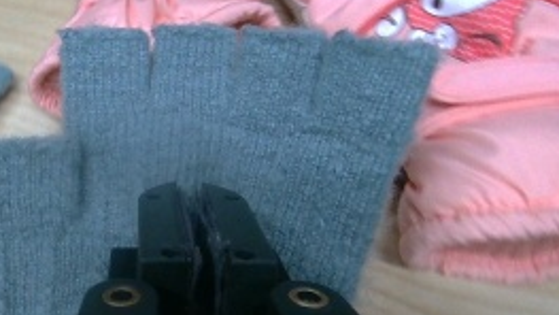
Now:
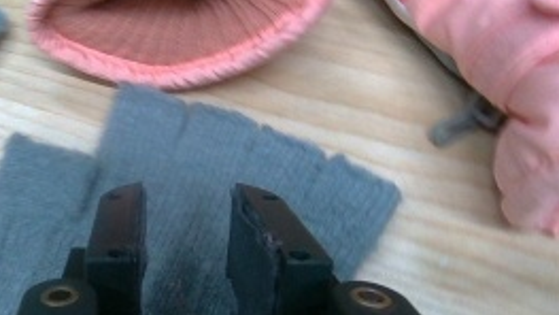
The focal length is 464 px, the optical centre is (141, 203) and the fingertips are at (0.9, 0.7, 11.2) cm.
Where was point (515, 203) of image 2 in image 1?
[404, 248]
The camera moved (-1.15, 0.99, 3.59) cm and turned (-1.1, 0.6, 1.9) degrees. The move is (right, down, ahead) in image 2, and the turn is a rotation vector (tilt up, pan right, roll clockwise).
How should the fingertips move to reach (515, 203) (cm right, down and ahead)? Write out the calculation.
Match in image 1: (404, 248)
Lens distortion: small
Corrected for the turn = (404, 248) rotated by (1.1, -0.6, -1.9) degrees = (398, 230)
Parallax in x = 398 - 515 = -117 px
Pixels from centre = 398 - 141 = 257 px
Depth = (focal length · move right - pixels from centre · move ahead) / parallax = (464 · (-1.15) - 257 · 3.59) / (-117) = (-533.6 - 922.63) / (-117) = -1456.23 / (-117) = 12.4 cm
Right of the camera = (x - centre x) · depth / focal length = (515 - 141) · 12.4 / 464 = 10.0 cm
Down from the camera = (y - centre y) · depth / focal length = (203 - 203) · 12.4 / 464 = 0.0 cm
Offset = (right, down, depth) - fingertips = (10.0, 0.0, 12.4) - (0.9, 0.7, 11.2) = (9.1, -0.7, 1.2) cm
Between the fingers? no
